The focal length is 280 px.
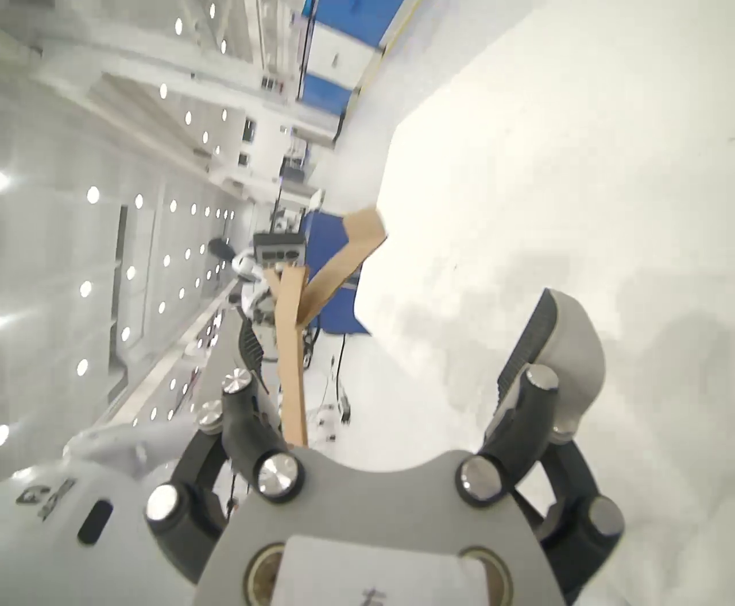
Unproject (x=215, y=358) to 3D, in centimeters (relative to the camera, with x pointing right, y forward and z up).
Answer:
(-5.6, 9.3, -2.3)

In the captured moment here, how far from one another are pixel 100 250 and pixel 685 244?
21.135 ft

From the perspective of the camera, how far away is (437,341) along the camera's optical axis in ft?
1.48

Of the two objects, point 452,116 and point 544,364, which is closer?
point 544,364

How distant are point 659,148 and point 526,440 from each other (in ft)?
0.95

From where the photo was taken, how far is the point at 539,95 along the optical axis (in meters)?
0.34

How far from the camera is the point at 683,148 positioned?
0.653 ft

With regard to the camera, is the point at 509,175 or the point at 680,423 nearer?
the point at 680,423

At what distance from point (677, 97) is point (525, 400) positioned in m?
0.31

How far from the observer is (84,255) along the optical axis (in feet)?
13.13

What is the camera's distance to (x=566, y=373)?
0.259 feet

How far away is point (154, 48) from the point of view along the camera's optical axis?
11.686 feet

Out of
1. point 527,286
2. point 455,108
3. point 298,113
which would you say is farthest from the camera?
point 298,113

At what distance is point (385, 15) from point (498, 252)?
4758 millimetres

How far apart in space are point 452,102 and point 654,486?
621 millimetres

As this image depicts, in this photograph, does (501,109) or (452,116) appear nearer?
(501,109)

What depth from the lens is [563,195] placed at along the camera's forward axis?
0.29 metres

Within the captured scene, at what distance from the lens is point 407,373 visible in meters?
0.51

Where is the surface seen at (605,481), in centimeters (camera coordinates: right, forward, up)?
(18.0, 21.2, -15.1)

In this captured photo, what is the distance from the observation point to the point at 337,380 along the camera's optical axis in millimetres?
2920

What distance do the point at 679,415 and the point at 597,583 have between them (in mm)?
151

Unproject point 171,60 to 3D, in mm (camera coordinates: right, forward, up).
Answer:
(-3099, 3748, 3474)

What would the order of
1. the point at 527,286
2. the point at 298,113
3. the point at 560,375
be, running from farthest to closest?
the point at 298,113 > the point at 527,286 > the point at 560,375
